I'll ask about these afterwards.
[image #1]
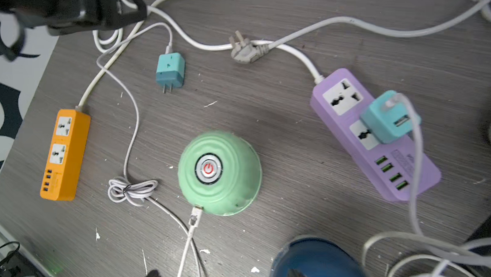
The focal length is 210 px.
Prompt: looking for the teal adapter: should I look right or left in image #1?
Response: right

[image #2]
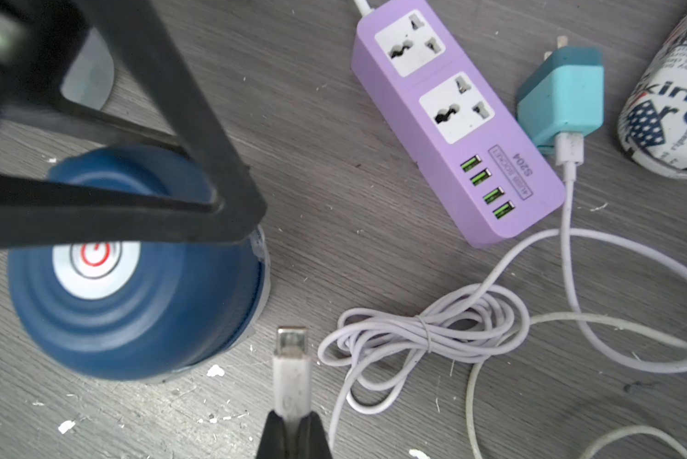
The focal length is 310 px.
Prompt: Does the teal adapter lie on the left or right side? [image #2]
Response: right

